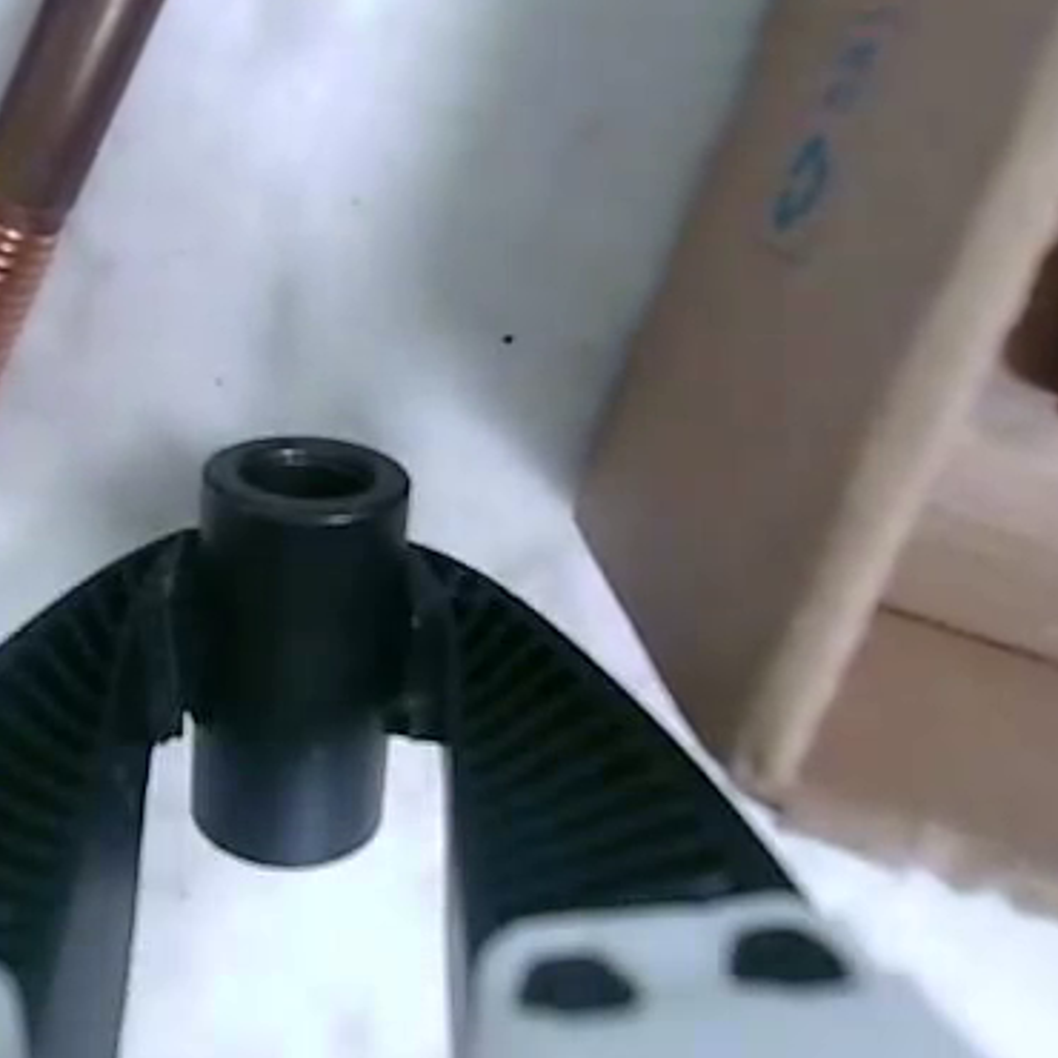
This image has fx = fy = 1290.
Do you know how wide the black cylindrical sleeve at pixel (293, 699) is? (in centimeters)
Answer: 1.9 centimeters.
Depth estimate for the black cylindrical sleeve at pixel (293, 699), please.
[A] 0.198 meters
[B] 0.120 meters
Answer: [B]
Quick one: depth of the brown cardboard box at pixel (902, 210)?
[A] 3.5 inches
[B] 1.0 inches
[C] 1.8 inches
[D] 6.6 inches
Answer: [A]
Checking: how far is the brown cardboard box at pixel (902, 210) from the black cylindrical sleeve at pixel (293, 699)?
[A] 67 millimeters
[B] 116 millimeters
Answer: [A]
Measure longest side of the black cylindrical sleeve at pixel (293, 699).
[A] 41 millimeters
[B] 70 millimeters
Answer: [A]
